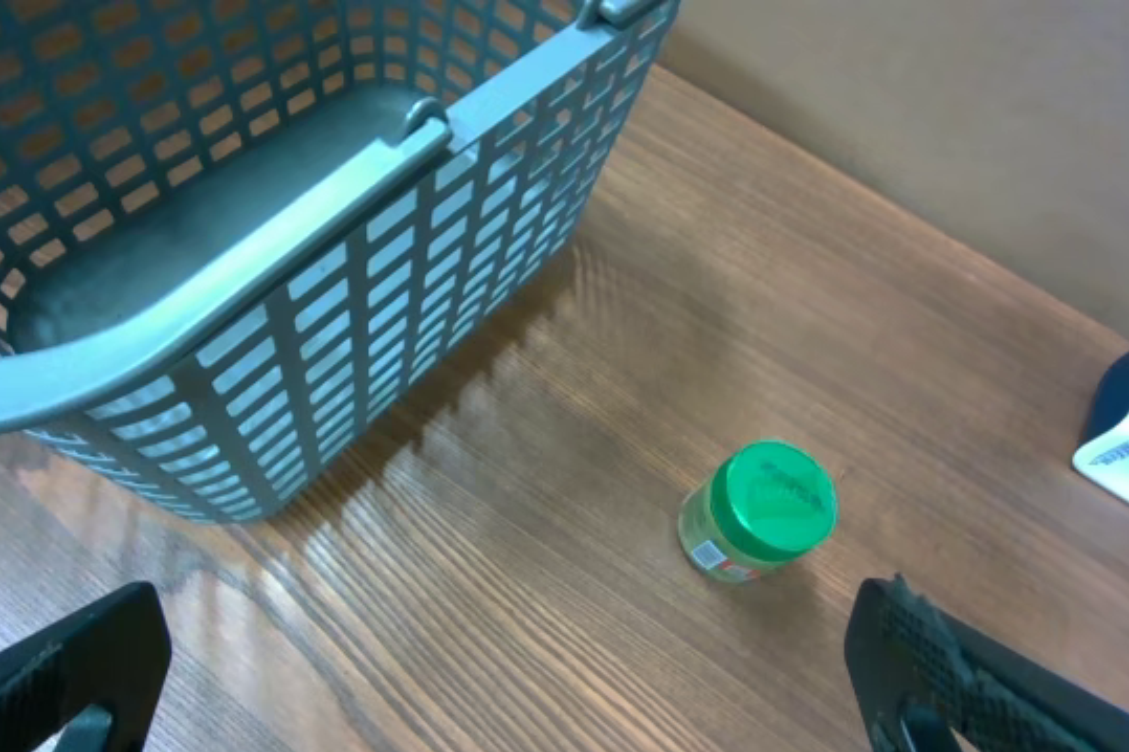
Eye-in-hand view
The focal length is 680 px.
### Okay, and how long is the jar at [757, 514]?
In real life, the jar at [757, 514] is about 9.5cm long.

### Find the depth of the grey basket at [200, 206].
Measured from the camera, the grey basket at [200, 206] is 50.6cm away.

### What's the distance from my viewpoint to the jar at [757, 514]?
The z-distance from the camera to the jar at [757, 514] is 37.4cm.

